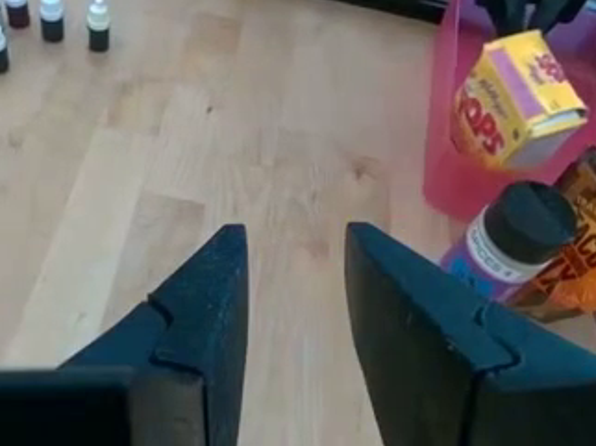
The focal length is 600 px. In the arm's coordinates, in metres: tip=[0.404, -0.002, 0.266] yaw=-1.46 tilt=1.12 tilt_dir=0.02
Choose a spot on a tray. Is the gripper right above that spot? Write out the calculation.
Tray: pixel (443, 174)
Going straight down, the gripper lands: below the picture
Gap right in the picture ≈ 0.183 m
Gap up in the picture ≈ 0.223 m
Picture right, in the arm's axes = (cos(yaw), sin(yaw)) = (cos(-1.46), sin(-1.46)) = (0.111, -0.994)
Picture up, in the arm's axes = (-sin(yaw), cos(yaw)) = (0.994, 0.111)
Move = gap right × picture right + gap up × picture up = 0.183 × (0.111, -0.994) + 0.223 × (0.994, 0.111) = (0.242, -0.157) m
New position = tip + move = (0.404, -0.002) + (0.242, -0.157) = (0.646, -0.159) m
Length of the move = √(0.242² + (-0.157)²) = 0.288 m
Lined up (within 0.02 m)? 0.288 ≥ 0.02, so no
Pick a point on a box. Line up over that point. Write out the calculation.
Box: pixel (519, 102)
Going straight down, the gripper lands: below the picture
Gap right in the picture ≈ 0.196 m
Gap up in the picture ≈ 0.217 m
Picture right, in the arm's axes = (cos(yaw), sin(yaw)) = (cos(-1.46), sin(-1.46)) = (0.111, -0.994)
Picture up, in the arm's axes = (-sin(yaw), cos(yaw)) = (0.994, 0.111)
Move = gap right × picture right + gap up × picture up = 0.196 × (0.111, -0.994) + 0.217 × (0.994, 0.111) = (0.237, -0.171) m
New position = tip + move = (0.404, -0.002) + (0.237, -0.171) = (0.641, -0.173) m
Length of the move = √(0.237² + (-0.171)²) = 0.292 m
Lined up before the move (within 0.02 m)? 0.292 ≥ 0.02, so no
